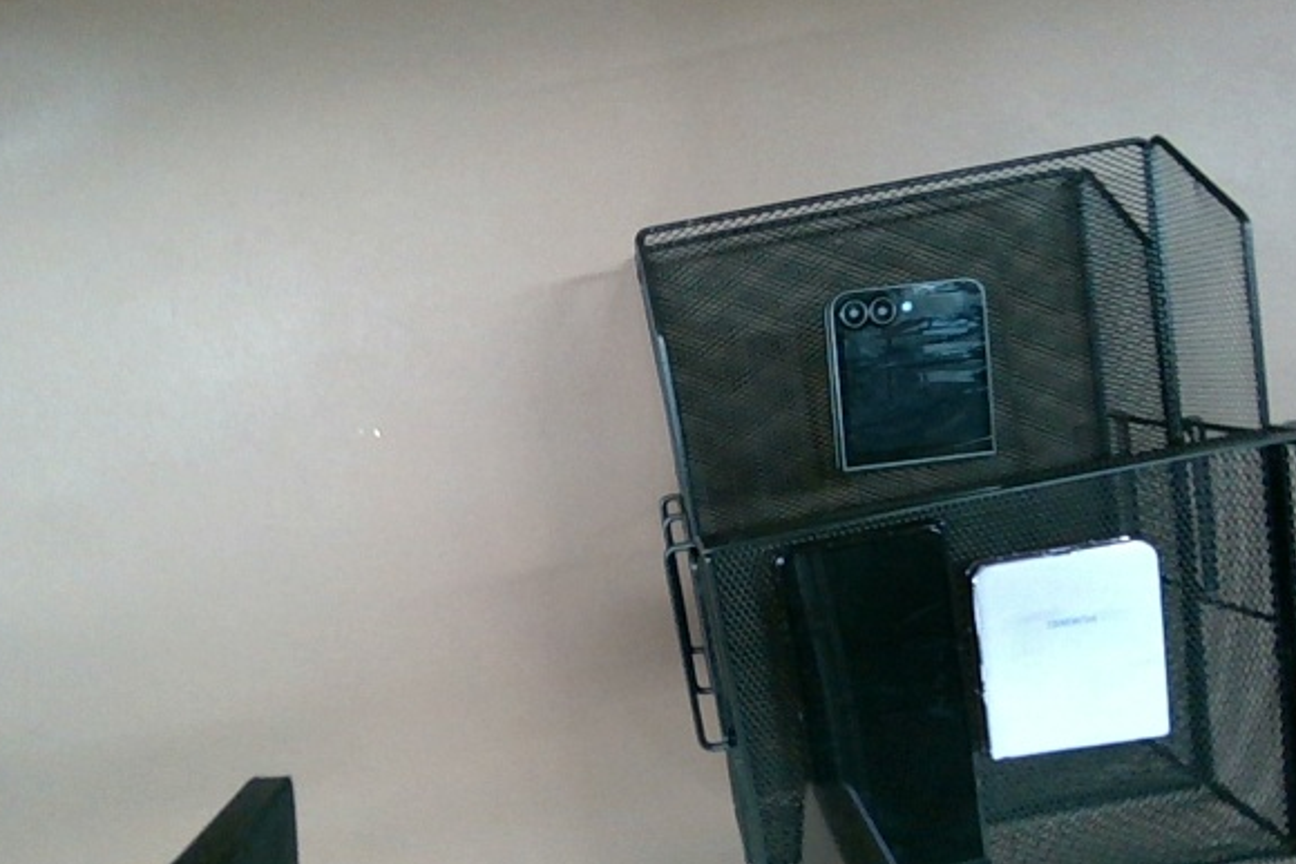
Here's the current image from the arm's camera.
<question>Determine the physical width of the lavender phone at x=1071, y=650.</question>
<answer>0.076 meters</answer>
<question>What is the Euclidean distance between the lavender phone at x=1071, y=650 and the long black phone at x=883, y=686?</question>
<answer>0.078 meters</answer>
